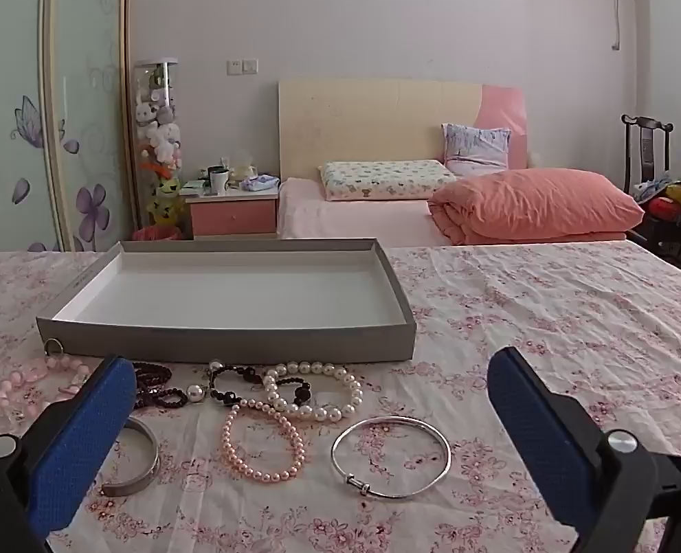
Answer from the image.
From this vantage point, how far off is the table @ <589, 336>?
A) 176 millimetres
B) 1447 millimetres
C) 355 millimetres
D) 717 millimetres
C) 355 millimetres
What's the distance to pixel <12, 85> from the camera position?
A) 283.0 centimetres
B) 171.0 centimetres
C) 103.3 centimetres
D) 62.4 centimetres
C) 103.3 centimetres
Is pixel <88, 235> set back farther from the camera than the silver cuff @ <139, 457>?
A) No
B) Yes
B) Yes
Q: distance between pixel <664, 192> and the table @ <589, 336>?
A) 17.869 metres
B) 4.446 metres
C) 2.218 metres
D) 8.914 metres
C) 2.218 metres
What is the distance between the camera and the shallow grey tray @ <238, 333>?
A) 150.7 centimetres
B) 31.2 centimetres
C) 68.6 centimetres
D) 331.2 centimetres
B) 31.2 centimetres
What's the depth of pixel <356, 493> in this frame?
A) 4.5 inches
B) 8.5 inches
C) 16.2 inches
B) 8.5 inches
